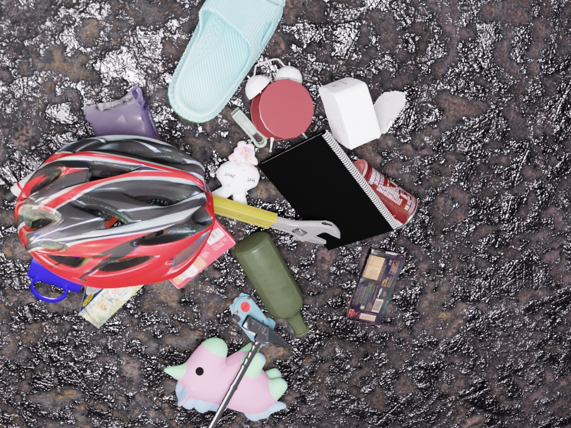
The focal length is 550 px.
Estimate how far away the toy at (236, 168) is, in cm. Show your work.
Edges: (243, 140), (225, 198)
True size ≈ 10.1 cm
Size in pixels = √((243 − 225)² + (198 − 140)²) = 61 px
Depth = focal length × true size ÷ size in pixels = 550 × 10.1 ÷ 61 = 91.1 cm
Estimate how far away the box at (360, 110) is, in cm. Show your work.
Edges: (321, 101), (406, 101)
True size ≈ 13.4 cm
Size in pixels = 406 − 321 = 85 px
Depth = focal length × true size ÷ size in pixels = 550 × 13.4 ÷ 85 = 86.7 cm
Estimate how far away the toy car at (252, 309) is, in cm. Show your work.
Edges: (243, 293), (273, 329)
True size ≈ 8.6 cm
Size in pixels = √((273 − 243)² + (329 − 293)²) = 47 px
Depth = focal length × true size ÷ size in pixels = 550 × 8.6 ÷ 47 = 100.6 cm
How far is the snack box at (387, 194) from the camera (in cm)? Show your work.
Edges: (353, 162), (415, 211)
True size ≈ 13.6 cm
Size in pixels = √((415 − 353)² + (211 − 162)²) = 79 px
Depth = focal length × true size ÷ size in pixels = 550 × 13.6 ÷ 79 = 94.7 cm
